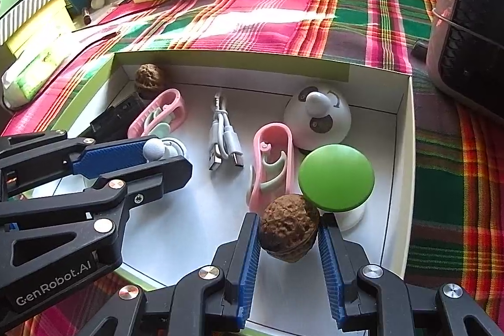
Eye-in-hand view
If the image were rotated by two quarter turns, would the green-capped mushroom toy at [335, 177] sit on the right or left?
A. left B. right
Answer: A
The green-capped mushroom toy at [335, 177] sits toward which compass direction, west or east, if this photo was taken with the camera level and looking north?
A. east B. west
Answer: A
